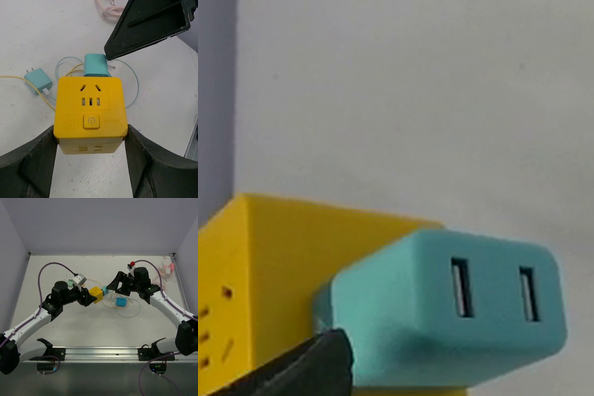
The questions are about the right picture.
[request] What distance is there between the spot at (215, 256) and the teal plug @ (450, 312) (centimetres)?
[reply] Approximately 7.1 cm.
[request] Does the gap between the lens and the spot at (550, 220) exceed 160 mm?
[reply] yes
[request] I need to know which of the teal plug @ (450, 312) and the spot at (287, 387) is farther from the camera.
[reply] That would be the teal plug @ (450, 312).
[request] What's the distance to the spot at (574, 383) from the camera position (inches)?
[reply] I'd estimate 15.6 in.
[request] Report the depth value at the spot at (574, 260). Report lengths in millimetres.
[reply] 390 mm or so.
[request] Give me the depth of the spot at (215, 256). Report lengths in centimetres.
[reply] The camera is 20.1 cm from the spot at (215, 256).
